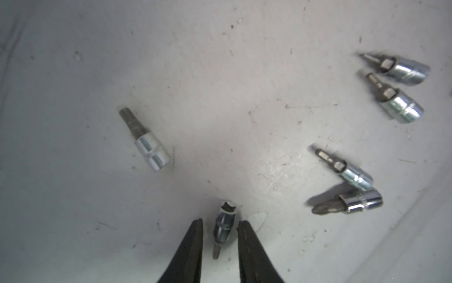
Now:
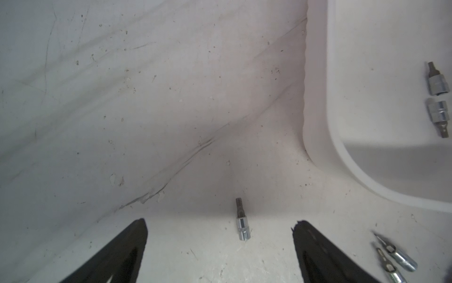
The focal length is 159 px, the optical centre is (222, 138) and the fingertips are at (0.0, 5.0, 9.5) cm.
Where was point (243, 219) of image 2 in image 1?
[144, 138]
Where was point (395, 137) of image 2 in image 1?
out of view
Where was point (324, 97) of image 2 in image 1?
out of view
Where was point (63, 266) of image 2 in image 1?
out of view
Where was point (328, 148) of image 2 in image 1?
out of view
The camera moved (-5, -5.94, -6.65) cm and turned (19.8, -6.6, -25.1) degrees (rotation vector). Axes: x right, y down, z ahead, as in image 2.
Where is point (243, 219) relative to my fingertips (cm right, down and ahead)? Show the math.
Same point in image 1: (144, 138)
Lens distortion: small
Without the rotation = (144, 138) rotated by (-19.8, 6.6, 25.1) degrees = (159, 162)
Parallax in x = 159 − 243 = -84 px
Pixels from centre = 159 − 222 = -63 px
Depth = (focal length × move right − pixels from centre × move ahead) / parallax = (159 × (-5) − (-63) × (-6.65)) / (-84) = (-795 − 418.95) / (-84) = -1213.95 / (-84) = 14.5 cm
Right of the camera ≈ 1.9 cm
Down from the camera ≈ 6.8 cm
From the fingertips = (right, down, depth) − fingertips = (1.9, 6.8, 14.5) − (0.0, 5.0, 9.5) = (1.9, 1.8, 5.0) cm
Between the fingers? no
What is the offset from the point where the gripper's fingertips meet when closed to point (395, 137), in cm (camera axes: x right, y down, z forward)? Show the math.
Same point in image 1: out of view, so can't triangulate
Estimated depth ≈ 15.8 cm
Right of the camera = (x − centre x) × depth / focal length = (395 − 222) × 15.8 / 159 = 17.2 cm
Down from the camera = (y − centre y) × depth / focal length = (137 − 138) × 15.8 / 159 = -0.1 cm
From the fingertips = (right, down, depth) − fingertips = (17.2, -0.1, 15.8) − (0.0, 5.0, 9.5) = (17.2, -5.1, 6.3) cm
Between the fingers? no
